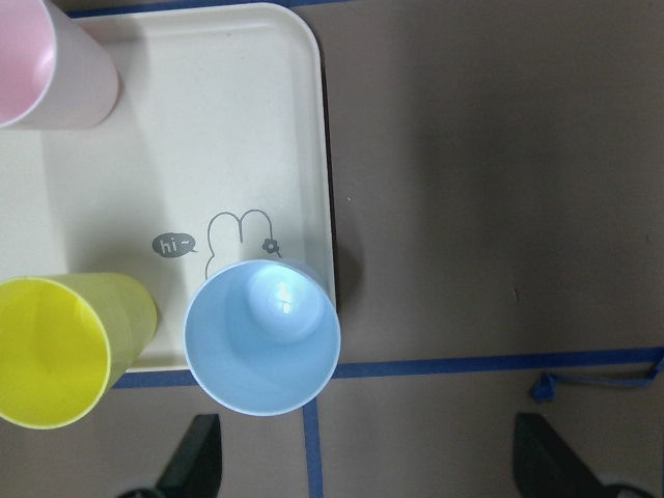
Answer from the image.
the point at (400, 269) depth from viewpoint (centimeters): 31.1
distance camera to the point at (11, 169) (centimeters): 31.2
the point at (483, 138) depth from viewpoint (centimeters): 29.9
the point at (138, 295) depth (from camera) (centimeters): 29.7
